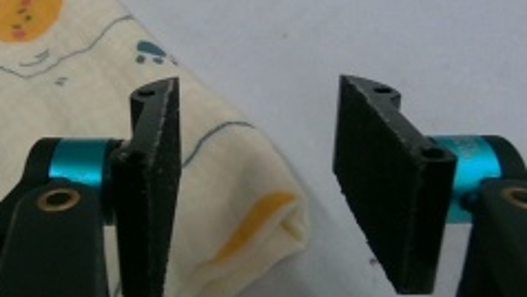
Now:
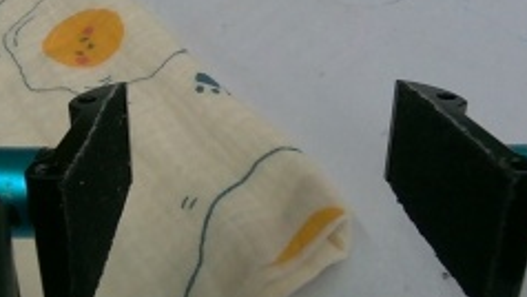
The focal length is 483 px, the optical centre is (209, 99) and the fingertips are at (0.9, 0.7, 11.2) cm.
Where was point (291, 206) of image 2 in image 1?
[236, 191]
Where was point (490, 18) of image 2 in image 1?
out of view
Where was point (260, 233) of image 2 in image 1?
[200, 225]
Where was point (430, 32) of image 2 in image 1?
out of view
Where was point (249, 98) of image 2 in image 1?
[200, 67]
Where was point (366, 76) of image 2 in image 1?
[334, 35]
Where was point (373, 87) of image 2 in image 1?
[341, 47]
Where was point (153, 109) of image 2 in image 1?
[92, 85]
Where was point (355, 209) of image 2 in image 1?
[315, 190]
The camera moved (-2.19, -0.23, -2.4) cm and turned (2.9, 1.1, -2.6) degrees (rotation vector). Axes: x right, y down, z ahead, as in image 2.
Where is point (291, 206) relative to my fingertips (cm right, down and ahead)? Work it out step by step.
Same point in image 1: (236, 191)
Lens distortion: small
Corrected for the turn = (236, 191) rotated by (-2.9, -1.1, 2.6) degrees = (222, 217)
Disparity in x = 222 - 291 = -69 px
Pixels from centre = 222 - 209 = 13 px
Depth = (focal length * move right - pixels from centre * move ahead) / disparity = (483 * (-2.19) - 13 * (-2.4)) / (-69) = (-1057.77 - (-31.2)) / (-69) = -1026.57 / (-69) = 14.9 cm
Right of the camera = (x - centre x) * depth / focal length = (291 - 209) * 14.9 / 483 = 2.5 cm
Down from the camera = (y - centre y) * depth / focal length = (206 - 99) * 14.9 / 483 = 3.3 cm
Offset = (right, down, depth) - fingertips = (2.5, 3.3, 14.9) - (0.9, 0.7, 11.2) = (1.6, 2.6, 3.7) cm
Would closing now pinch that exact spot? no
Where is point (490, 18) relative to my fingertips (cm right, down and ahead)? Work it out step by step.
Same point in image 1: out of view, so can't triangulate
Estimated depth ~ 19.3 cm
Right of the camera = (x - centre x) * depth / focal length = (490 - 209) * 19.3 / 483 = 11.2 cm
Down from the camera = (y - centre y) * depth / focal length = (18 - 99) * 19.3 / 483 = -3.2 cm
Offset = (right, down, depth) - fingertips = (11.2, -3.2, 19.3) - (0.9, 0.7, 11.2) = (10.3, -3.9, 8.1) cm
Would closing now pinch that exact spot? no
